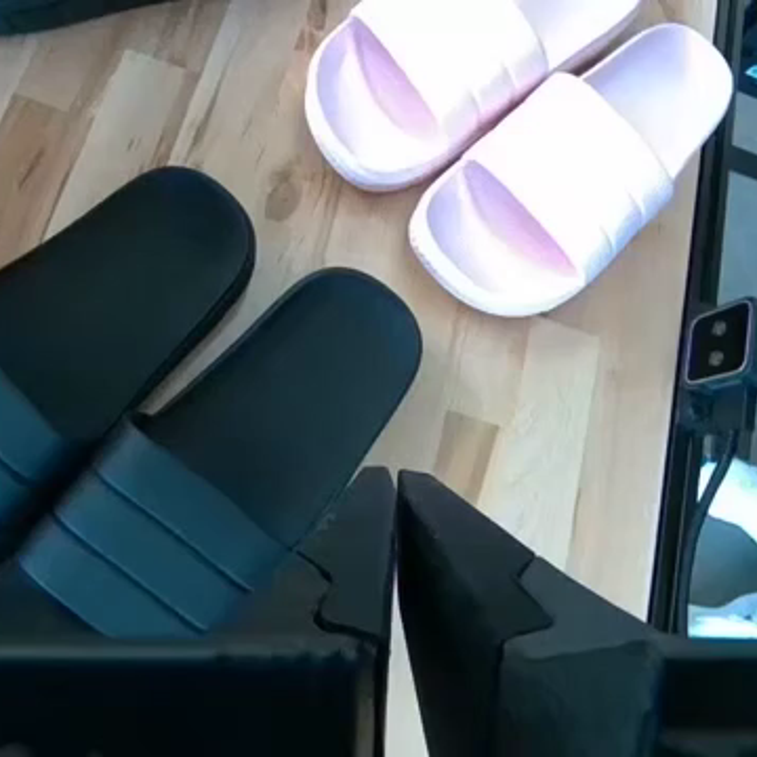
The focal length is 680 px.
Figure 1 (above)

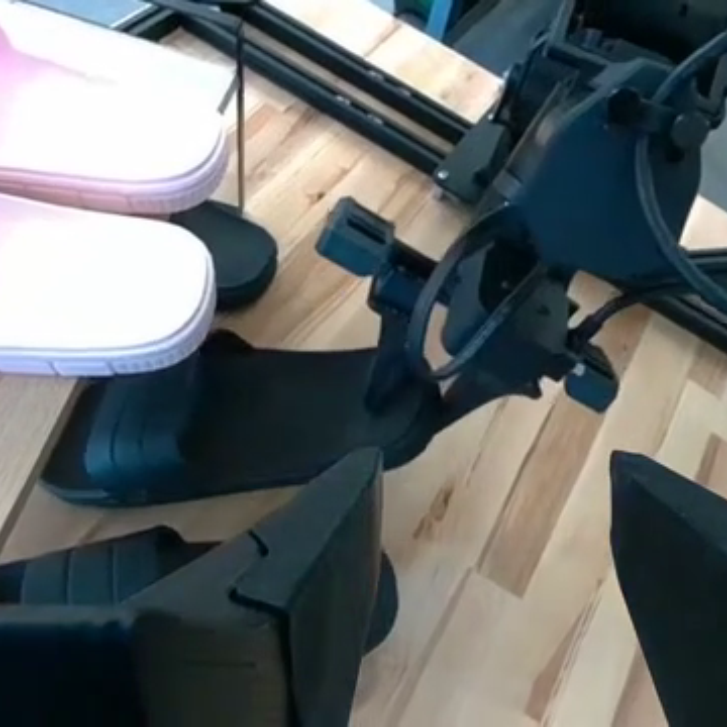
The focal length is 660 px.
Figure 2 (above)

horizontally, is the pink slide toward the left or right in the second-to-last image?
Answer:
right
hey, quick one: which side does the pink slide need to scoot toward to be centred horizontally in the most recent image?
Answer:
right
